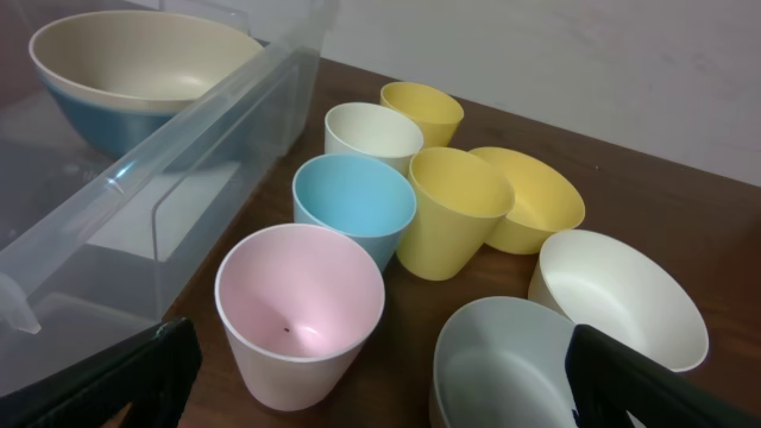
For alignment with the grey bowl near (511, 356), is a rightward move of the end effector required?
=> Yes
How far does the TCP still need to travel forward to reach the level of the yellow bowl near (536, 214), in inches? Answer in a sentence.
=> Along the gripper's pointing direction, the yellow bowl near (536, 214) lies ahead of the fingertips by 11.4 in.
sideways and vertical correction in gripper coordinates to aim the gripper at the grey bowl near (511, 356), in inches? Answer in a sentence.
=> To line the gripper up with the grey bowl near (511, 356) in its own frame, it should move 3.6 in right and 5.0 in down.
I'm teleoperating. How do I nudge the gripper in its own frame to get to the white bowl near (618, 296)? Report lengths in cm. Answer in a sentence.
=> Measured from the fingertips in the tool frame, the white bowl near (618, 296) lies 20.5 cm right, 12.9 cm down and 19.6 cm forward.
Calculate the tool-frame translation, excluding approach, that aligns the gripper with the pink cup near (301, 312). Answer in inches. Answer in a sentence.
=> Aligning the claw with the pink cup near (301, 312) in the gripper frame takes 1.9 in left and 3.4 in down.
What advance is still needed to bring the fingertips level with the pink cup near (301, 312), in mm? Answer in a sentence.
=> Moving straight along its axis, the tool tip reaches the level of the pink cup near (301, 312) after 122 mm.
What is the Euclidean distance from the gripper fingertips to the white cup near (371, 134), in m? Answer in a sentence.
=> Measured at the fingertips, my distance to the white cup near (371, 134) is 0.255 m.
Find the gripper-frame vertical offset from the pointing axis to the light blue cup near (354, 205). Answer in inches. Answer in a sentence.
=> The up/down move of the end effector in its own frame that lines it up with the light blue cup near (354, 205) is 1.6 in down.
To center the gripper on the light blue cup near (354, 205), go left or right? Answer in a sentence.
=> The light blue cup near (354, 205) is positioned to the gripper's left.
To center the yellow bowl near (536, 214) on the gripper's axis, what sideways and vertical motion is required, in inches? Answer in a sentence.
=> To center the yellow bowl near (536, 214) on the tool axis, the gripper moves 6.4 in right and 3.8 in down.
